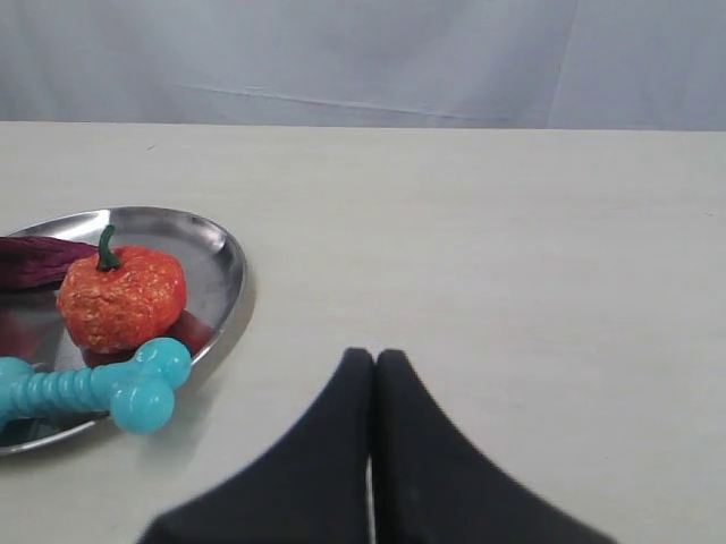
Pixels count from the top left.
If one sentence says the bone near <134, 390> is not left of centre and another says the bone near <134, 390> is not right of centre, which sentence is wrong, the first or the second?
the first
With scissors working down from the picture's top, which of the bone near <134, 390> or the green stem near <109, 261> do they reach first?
the green stem
